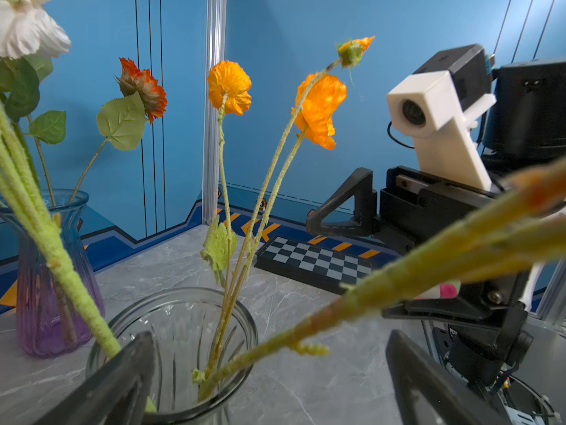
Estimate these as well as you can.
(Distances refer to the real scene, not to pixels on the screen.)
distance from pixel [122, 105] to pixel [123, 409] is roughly 440 millimeters
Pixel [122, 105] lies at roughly 382 millimeters from the camera.
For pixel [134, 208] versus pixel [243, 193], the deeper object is pixel [243, 193].
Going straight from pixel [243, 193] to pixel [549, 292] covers 871 millimeters.
